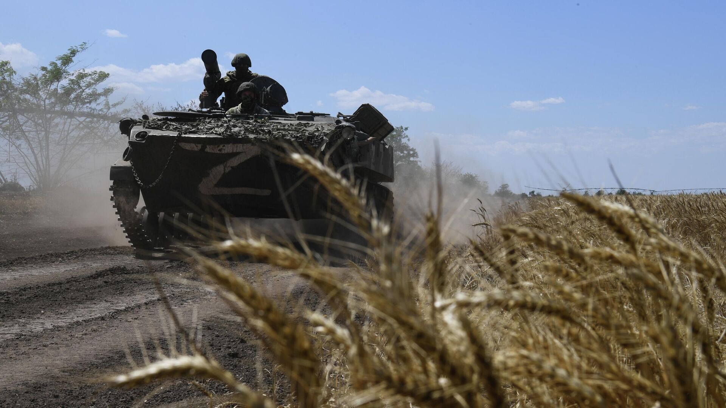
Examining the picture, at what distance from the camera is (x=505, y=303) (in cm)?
112

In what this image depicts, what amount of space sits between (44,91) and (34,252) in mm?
19213

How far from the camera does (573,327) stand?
1516 millimetres

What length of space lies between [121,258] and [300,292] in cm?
401

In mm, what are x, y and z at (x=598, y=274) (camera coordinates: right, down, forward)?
(600, 179, 1726)

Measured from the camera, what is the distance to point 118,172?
9.92m

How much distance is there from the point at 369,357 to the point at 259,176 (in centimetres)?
822

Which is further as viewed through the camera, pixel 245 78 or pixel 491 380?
pixel 245 78

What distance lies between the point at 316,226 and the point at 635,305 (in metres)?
10.6

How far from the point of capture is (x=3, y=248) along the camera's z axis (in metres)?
10.5

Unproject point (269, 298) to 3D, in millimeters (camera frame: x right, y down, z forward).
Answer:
(-156, 158, 1133)

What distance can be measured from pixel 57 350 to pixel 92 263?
4.52 m

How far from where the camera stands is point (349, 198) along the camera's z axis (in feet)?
3.57

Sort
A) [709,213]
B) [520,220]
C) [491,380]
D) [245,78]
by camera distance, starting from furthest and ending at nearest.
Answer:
[245,78] → [709,213] → [520,220] → [491,380]

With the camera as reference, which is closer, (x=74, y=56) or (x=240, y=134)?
(x=240, y=134)

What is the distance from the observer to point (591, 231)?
2.09m

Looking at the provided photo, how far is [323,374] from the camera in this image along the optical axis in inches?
101

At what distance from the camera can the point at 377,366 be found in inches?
41.9

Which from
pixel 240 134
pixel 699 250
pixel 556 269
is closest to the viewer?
pixel 556 269

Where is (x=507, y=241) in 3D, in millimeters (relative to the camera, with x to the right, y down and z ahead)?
(366, 95, 1714)

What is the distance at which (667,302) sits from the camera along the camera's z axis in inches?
47.6

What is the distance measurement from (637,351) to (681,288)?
3.14ft
